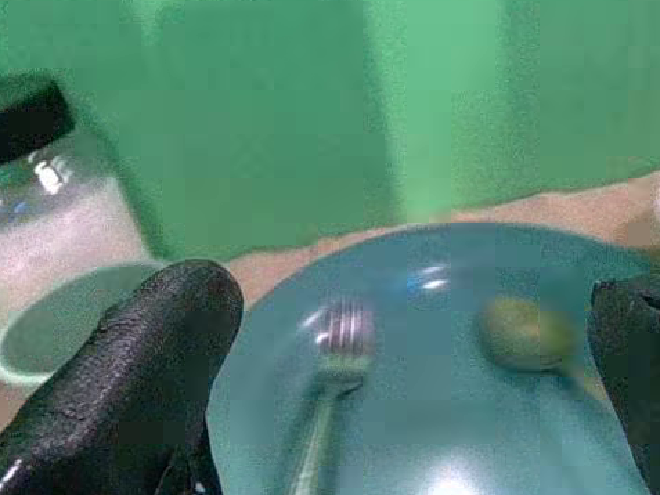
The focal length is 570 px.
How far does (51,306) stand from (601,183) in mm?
352

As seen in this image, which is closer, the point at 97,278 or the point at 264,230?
the point at 97,278

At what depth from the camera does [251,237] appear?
404 mm

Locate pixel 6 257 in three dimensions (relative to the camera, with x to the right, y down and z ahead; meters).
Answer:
(-0.165, 0.005, 0.297)

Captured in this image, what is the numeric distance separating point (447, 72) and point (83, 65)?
0.727 ft

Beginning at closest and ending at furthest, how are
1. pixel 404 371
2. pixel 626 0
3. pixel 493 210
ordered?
pixel 404 371
pixel 626 0
pixel 493 210

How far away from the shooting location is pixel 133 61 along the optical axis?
0.344 meters

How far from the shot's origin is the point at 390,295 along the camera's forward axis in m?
0.311

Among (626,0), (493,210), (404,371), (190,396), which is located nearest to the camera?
(190,396)

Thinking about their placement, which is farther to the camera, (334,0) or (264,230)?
(264,230)

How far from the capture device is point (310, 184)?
1.263 feet

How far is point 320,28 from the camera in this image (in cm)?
33.5

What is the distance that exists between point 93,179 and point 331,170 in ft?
0.477

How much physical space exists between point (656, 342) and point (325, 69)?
0.986 feet

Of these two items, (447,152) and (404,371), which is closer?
(404,371)

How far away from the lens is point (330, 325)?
0.973 ft

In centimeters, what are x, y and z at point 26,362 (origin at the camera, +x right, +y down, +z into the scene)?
(-13.2, 5.0, 25.4)

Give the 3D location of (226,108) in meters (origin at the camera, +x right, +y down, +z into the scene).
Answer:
(-0.065, -0.088, 0.359)

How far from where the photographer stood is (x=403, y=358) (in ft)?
0.921

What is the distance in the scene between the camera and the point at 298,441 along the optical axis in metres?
0.243

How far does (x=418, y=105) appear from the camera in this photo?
359mm

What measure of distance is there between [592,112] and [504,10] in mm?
93

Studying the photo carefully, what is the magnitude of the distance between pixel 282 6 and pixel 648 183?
27.4 centimetres
